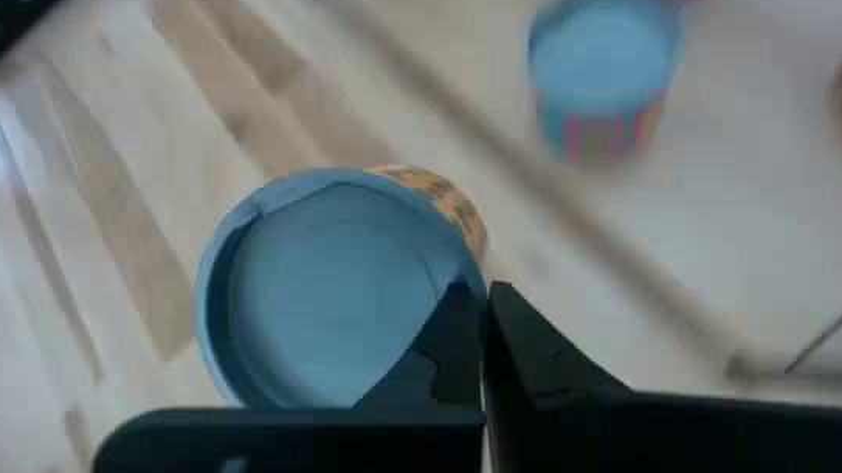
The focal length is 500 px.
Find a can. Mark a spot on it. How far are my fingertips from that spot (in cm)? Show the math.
Where the fingertips would meet: pixel (468, 308), depth ~ 10.9 cm
Can: pixel (607, 30), depth ~ 22.6 cm
Ahead = object depth - fingertip depth = 22.6 - 10.9 = 11.7 cm
Right of the fingertips ~ 7.4 cm
Down from the fingertips ~ -10.6 cm
Straight-line distance = sqrt(ahead**2 + right**2 + down**2) = sqrt(11.7**2 + 7.4**2 + (-10.6)**2) = 17.4 cm
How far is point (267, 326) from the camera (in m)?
0.119
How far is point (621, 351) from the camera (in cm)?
27.2
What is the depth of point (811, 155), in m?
0.233
